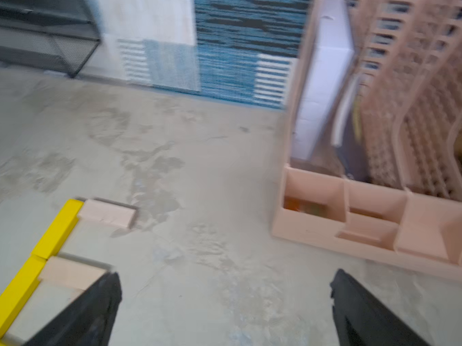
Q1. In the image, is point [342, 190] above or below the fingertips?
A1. above

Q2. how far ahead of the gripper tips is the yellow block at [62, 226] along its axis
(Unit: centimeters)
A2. 21.7

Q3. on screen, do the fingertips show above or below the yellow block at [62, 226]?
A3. below

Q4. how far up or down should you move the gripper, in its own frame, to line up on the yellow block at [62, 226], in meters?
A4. 0.158 down

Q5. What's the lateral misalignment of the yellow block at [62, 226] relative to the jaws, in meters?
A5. 0.261 to the left

